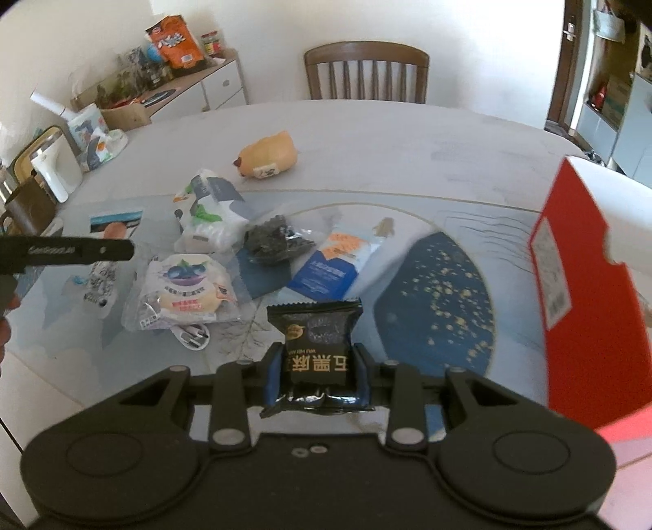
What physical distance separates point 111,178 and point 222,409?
1.934ft

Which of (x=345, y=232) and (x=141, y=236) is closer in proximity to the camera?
(x=345, y=232)

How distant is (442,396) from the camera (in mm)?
82

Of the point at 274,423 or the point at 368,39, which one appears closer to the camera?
the point at 274,423

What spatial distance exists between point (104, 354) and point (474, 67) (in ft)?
4.343

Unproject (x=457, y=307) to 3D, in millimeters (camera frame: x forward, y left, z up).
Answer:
(231, -112, -24)

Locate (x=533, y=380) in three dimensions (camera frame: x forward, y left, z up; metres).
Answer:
(0.182, -0.165, -0.079)

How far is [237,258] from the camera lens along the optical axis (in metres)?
0.288

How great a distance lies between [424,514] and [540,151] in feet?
1.792

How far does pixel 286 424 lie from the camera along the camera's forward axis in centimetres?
19.2

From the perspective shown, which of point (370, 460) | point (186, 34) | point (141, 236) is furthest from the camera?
point (186, 34)

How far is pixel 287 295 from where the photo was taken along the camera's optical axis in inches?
9.79

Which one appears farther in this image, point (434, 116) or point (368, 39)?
point (368, 39)

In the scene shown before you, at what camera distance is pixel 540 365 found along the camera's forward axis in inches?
7.42

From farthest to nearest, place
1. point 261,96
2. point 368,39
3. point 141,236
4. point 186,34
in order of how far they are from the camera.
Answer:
point 261,96 → point 368,39 → point 186,34 → point 141,236

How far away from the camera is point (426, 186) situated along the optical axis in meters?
0.328

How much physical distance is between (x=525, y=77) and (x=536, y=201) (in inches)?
39.15

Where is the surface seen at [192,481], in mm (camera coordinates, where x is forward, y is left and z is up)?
(42, 23, -36)

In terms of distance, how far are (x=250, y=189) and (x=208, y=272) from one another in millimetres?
169

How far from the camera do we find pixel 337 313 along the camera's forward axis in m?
0.148

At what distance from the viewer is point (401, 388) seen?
3.08 inches

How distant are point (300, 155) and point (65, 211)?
477mm

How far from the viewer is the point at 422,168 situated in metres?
0.351
